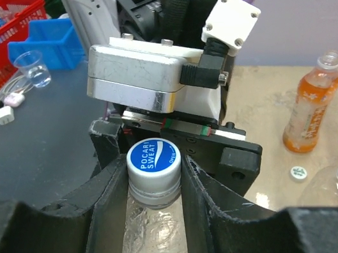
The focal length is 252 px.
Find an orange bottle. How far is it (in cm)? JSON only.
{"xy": [308, 109], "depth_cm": 42.4}
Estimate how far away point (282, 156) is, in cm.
52.5
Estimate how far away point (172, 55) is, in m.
0.108
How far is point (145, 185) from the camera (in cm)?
12.7
